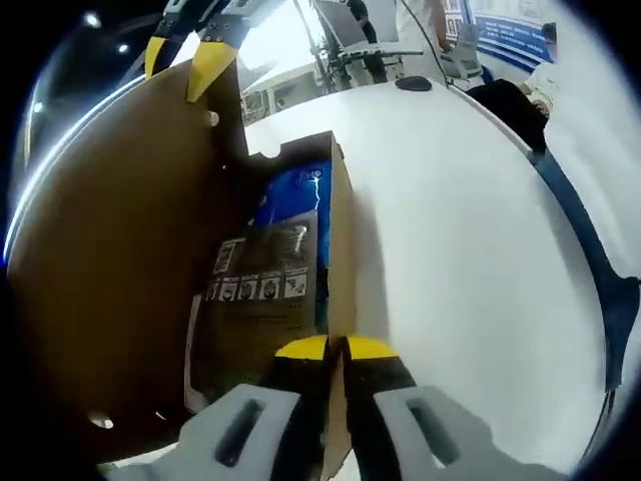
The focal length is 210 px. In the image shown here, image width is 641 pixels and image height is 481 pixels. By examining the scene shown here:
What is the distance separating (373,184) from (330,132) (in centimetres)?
10.2

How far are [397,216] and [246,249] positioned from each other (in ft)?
0.55

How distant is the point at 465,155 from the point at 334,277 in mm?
287

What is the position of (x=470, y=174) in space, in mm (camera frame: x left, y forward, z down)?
(-192, 236, -99)

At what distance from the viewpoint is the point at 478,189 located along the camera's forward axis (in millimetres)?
220

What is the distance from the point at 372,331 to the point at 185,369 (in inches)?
7.03

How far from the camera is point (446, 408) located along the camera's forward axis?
0.04 meters

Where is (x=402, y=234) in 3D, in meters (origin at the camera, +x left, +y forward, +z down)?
(-0.078, 0.224, -0.012)

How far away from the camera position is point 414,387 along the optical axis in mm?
59

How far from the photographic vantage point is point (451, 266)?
18.9 cm

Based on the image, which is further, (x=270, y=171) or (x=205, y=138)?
(x=270, y=171)

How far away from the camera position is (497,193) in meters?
0.21

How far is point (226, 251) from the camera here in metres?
0.19

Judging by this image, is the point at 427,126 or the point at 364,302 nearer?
the point at 364,302

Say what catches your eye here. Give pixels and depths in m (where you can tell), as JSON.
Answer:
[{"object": "brown shoe box", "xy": [340, 230]}, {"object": "white table", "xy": [461, 230], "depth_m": 0.203}]

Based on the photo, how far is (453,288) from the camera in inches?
6.96

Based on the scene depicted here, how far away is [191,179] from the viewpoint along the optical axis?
0.523 ft

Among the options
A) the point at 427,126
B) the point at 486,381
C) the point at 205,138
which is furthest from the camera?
the point at 427,126
